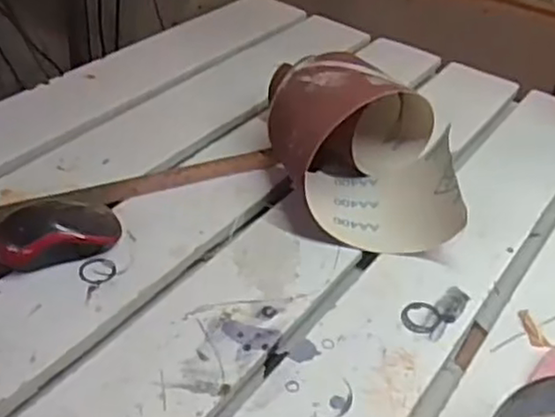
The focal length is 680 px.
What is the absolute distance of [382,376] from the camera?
18.42 inches

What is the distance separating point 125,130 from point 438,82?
394 mm

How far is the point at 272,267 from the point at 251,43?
39.3 cm

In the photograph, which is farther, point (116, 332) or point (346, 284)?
point (346, 284)

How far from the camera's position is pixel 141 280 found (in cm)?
51.8

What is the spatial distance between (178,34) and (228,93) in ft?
0.512

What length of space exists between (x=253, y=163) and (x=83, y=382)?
0.279m

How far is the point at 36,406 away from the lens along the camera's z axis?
42.4 centimetres

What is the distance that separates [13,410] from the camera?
422 mm

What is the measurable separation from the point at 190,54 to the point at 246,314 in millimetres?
415

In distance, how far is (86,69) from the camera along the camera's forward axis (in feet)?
2.521

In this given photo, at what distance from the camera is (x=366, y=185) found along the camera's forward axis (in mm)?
628

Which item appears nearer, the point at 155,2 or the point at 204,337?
the point at 204,337

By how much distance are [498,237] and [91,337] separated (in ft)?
1.161

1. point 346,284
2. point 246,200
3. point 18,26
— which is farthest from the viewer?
point 18,26

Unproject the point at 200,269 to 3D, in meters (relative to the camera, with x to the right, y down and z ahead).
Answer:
(-0.060, 0.048, 0.532)

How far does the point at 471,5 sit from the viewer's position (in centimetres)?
102.0

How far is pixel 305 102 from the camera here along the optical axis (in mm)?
594

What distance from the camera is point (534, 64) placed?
97.2cm

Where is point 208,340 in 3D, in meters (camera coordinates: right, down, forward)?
(-0.048, 0.093, 0.479)

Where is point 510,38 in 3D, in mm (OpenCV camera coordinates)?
(335, -244, 993)

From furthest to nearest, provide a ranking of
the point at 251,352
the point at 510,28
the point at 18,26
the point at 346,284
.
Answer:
the point at 18,26 > the point at 510,28 > the point at 346,284 > the point at 251,352

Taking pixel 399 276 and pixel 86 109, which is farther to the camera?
pixel 86 109
